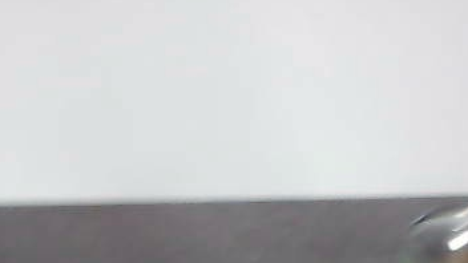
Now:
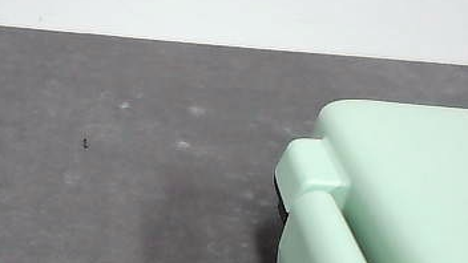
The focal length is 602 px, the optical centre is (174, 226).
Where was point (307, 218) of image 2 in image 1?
out of view
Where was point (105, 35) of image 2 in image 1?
out of view
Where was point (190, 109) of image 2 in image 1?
out of view
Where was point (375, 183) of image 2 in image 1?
out of view
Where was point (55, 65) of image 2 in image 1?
out of view
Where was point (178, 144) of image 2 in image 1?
out of view
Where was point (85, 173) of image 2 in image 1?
out of view
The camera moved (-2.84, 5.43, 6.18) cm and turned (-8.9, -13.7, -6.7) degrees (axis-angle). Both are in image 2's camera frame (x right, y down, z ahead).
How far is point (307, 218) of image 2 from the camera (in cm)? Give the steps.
Same point in image 1: out of view, so can't triangulate
Depth ≈ 26.7 cm
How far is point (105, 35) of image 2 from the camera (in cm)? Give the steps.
Same point in image 1: out of view, so can't triangulate
Depth ≈ 68.1 cm
